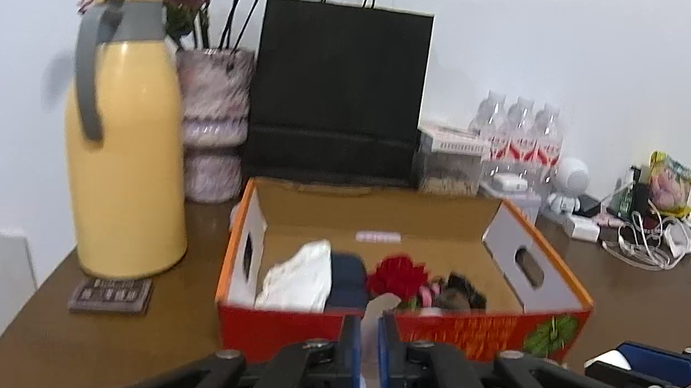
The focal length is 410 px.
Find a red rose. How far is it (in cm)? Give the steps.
Position in the image: (396, 276)
Endpoints: (378, 264), (416, 293)
Size in the image = sqrt((416 - 378)^2 + (293 - 264)^2) = 48 px
True size ≈ 4.5 cm
Distance = focal length * true size / size in the image = 410 * 4.5 / 48 = 38.4 cm
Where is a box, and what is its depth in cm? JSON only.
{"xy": [504, 264], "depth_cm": 49.3}
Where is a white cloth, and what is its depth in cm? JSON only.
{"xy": [298, 283], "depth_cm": 36.5}
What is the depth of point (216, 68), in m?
0.522
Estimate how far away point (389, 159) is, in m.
0.623
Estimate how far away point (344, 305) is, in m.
0.357
